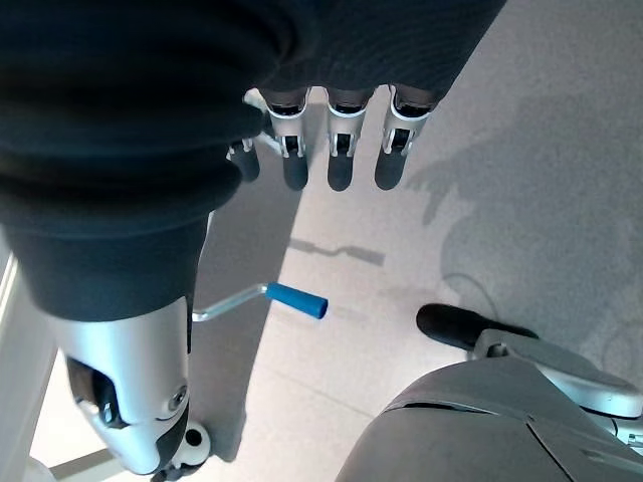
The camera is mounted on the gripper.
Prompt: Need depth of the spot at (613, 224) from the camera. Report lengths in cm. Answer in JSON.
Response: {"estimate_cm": 49.6}

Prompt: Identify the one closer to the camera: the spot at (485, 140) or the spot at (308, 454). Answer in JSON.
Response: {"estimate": "spot at (485, 140)"}

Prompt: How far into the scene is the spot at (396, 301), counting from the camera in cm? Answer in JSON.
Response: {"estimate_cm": 61.2}

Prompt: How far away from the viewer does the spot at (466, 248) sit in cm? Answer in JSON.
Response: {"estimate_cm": 57.4}

